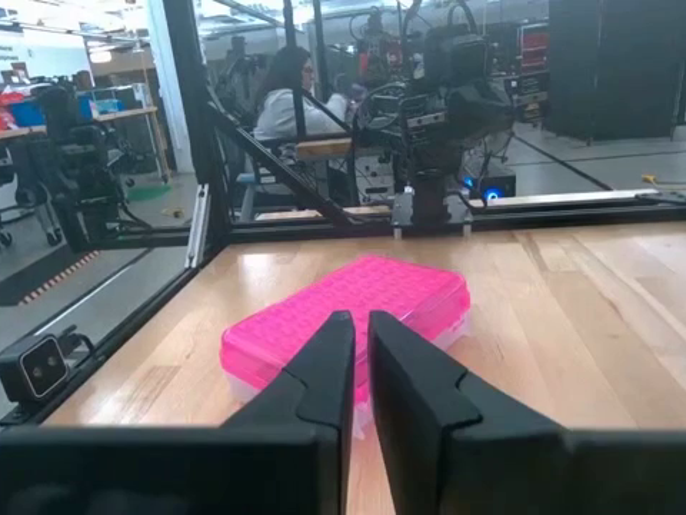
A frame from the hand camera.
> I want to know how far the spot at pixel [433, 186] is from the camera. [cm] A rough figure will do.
About 73 cm
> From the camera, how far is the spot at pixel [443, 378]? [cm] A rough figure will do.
About 7 cm
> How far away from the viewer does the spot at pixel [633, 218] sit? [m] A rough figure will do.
About 0.71 m
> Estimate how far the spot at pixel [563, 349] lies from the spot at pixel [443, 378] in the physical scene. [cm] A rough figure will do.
About 40 cm
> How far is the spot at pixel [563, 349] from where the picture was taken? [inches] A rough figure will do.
About 17 in
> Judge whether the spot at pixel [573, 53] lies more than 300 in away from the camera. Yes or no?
No
